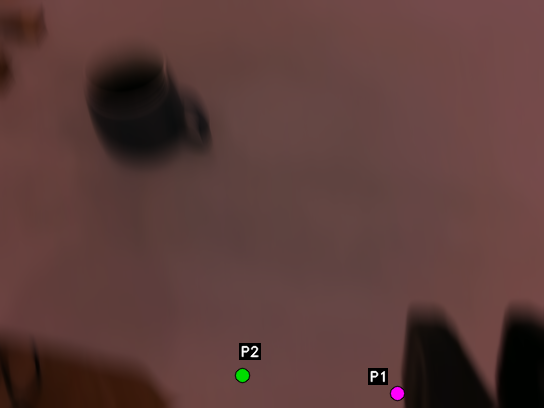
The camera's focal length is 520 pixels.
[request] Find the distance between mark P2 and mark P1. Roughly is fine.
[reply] Approximately 135 mm
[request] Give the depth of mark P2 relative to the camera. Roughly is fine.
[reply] Approximately 455 mm
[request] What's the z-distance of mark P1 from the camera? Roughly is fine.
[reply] Approximately 450 mm
